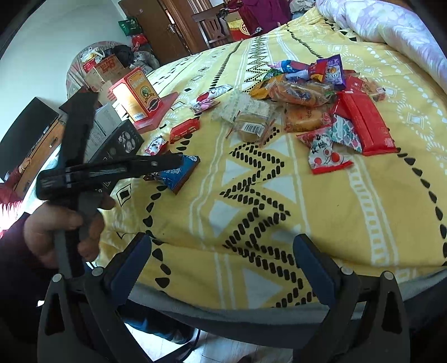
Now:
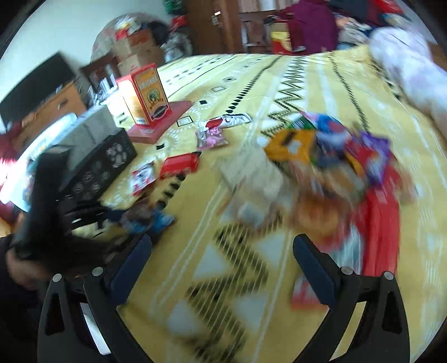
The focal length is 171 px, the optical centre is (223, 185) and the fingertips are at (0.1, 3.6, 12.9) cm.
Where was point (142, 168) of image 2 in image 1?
[152, 141]
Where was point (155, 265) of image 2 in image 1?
[184, 193]
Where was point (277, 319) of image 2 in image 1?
[306, 184]
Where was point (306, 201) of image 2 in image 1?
[291, 108]
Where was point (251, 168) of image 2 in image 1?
[242, 106]
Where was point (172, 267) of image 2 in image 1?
[201, 185]
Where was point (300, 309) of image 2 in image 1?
[322, 172]
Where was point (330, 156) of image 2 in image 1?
[299, 82]
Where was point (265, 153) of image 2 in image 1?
[250, 96]
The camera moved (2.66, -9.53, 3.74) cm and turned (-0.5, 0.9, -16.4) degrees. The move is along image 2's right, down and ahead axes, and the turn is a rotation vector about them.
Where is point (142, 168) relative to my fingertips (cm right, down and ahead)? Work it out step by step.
Match in image 1: (152, 141)
Lens distortion: too large to triangulate
Estimated depth ≈ 26.8 cm
Right of the camera ≈ -13.8 cm
Down from the camera ≈ -3.0 cm
From the fingertips = (right, down, depth) - fingertips = (-13.8, -3.0, 26.8) - (0.1, 3.6, 12.9) = (-13.9, -6.6, 13.9) cm
Between the fingers? no
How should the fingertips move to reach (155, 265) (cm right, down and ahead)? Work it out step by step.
Match in image 1: (184, 193)
Lens distortion: too large to triangulate
Estimated depth ≈ 16.3 cm
Right of the camera ≈ -7.5 cm
Down from the camera ≈ 8.8 cm
From the fingertips = (right, down, depth) - fingertips = (-7.5, 8.8, 16.3) - (0.1, 3.6, 12.9) = (-7.6, 5.2, 3.4) cm
Between the fingers? no
